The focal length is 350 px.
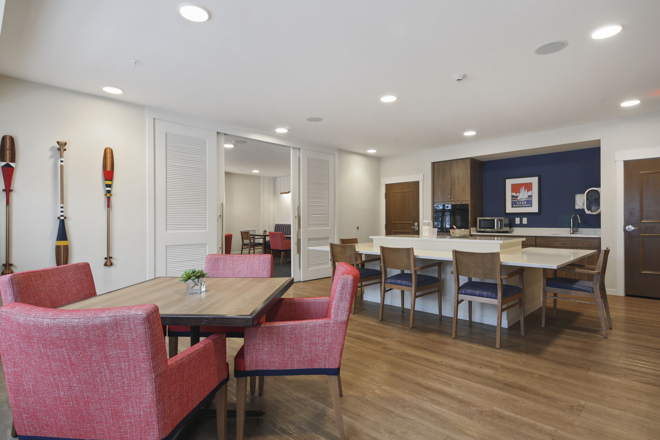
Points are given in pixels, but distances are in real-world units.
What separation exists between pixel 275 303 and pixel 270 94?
259cm

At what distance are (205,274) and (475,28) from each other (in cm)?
248

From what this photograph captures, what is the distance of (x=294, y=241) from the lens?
20.0ft

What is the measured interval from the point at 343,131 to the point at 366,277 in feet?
8.12

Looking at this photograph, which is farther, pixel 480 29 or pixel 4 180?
pixel 4 180

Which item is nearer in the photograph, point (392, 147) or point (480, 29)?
point (480, 29)

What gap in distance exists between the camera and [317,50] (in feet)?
9.21

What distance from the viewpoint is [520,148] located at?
571 cm

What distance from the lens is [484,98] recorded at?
12.9 feet

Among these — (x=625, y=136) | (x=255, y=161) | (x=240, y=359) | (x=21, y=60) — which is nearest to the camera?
(x=240, y=359)

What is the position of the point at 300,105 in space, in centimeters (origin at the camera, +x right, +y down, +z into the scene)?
(-36, -139, 419)

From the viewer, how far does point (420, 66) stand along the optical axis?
3099mm

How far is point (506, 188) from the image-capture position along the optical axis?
6.55 m

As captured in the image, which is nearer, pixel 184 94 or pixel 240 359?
pixel 240 359

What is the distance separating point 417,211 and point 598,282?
4.00 m

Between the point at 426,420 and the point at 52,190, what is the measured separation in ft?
13.1

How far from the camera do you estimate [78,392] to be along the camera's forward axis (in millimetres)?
1120

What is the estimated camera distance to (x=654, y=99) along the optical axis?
13.1 ft

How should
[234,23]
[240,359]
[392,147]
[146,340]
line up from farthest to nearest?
[392,147]
[234,23]
[240,359]
[146,340]

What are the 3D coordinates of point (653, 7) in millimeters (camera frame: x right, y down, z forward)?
(2098, -1379, 2222)

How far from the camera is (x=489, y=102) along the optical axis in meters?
4.06

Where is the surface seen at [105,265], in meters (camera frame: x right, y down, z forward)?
(-2.46, 0.49, 3.85)

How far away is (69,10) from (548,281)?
4.53m
